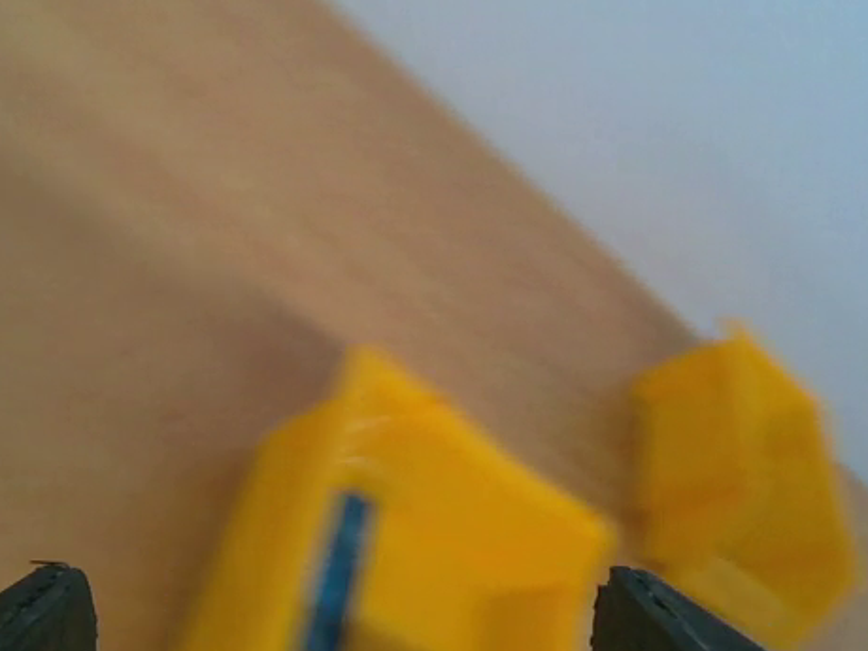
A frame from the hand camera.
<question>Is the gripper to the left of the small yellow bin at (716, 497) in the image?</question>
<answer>Yes.</answer>
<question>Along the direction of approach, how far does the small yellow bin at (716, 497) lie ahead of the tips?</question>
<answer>278 mm along the approach axis.</answer>
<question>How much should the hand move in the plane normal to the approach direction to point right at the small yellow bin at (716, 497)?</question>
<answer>Go 213 mm to the right and 191 mm down.</answer>
